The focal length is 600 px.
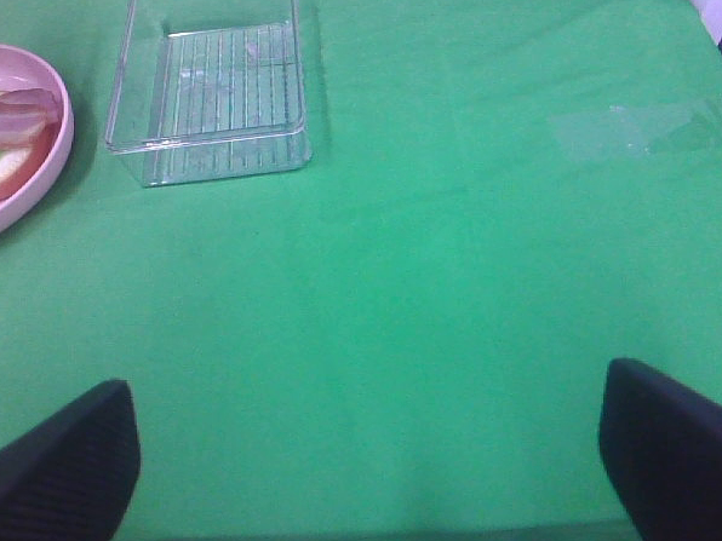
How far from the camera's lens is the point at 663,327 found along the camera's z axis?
345 millimetres

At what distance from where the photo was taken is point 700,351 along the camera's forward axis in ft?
1.10

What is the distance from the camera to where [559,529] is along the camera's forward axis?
0.969 ft

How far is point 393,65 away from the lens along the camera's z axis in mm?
475

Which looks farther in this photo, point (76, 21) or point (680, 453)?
point (76, 21)

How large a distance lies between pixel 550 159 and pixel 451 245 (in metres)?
0.10

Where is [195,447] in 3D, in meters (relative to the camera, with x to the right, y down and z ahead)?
(-0.088, 0.094, 0.326)

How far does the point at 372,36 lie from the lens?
1.623 feet

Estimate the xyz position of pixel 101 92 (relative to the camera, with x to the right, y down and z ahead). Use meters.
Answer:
(-0.204, -0.140, 0.475)

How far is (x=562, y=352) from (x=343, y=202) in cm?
16.7

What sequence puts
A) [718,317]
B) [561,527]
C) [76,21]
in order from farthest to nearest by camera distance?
[76,21] > [718,317] > [561,527]

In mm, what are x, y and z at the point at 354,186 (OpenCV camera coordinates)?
(-5, -57, 413)

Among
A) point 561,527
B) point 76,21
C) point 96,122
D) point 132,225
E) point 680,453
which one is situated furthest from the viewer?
point 76,21

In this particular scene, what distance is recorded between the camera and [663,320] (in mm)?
348

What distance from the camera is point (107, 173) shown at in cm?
43.1

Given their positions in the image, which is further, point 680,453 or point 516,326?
point 516,326

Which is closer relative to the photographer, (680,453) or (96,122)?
(680,453)

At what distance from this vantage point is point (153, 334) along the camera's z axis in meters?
0.36

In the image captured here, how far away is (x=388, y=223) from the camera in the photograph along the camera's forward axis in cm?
39.5

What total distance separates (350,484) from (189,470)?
0.278 ft

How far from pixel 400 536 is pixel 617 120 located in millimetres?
315

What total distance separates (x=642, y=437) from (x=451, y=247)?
0.28 metres

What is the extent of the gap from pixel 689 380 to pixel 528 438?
9.4 centimetres
